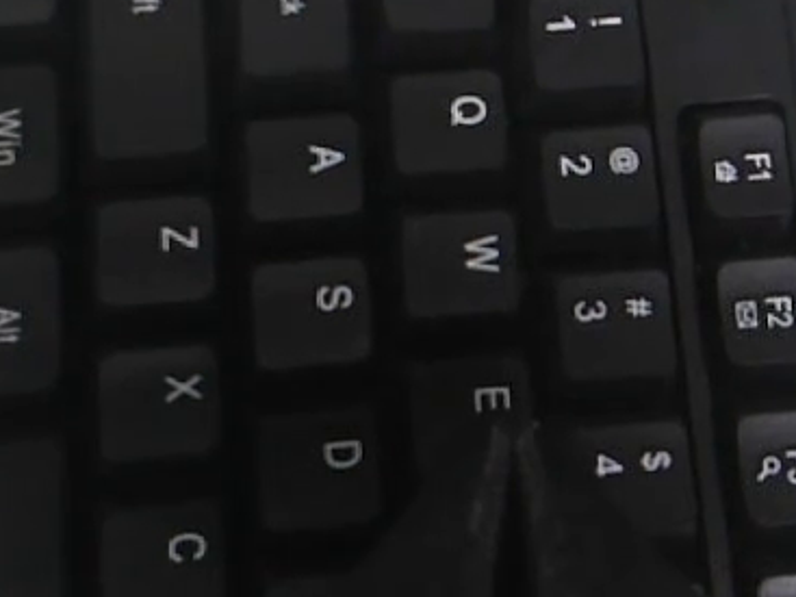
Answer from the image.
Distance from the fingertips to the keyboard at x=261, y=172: 58 millimeters.
